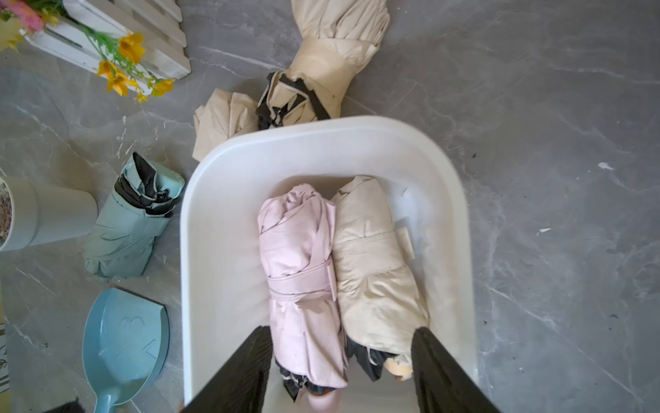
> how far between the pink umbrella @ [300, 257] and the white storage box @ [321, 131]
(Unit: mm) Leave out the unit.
97
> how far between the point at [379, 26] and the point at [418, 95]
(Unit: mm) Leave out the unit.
72
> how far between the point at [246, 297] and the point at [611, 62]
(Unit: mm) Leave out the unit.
358
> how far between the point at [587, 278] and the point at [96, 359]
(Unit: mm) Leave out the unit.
625
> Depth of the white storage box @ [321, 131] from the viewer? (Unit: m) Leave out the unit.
0.127
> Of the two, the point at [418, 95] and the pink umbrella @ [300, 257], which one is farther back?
point at [418, 95]
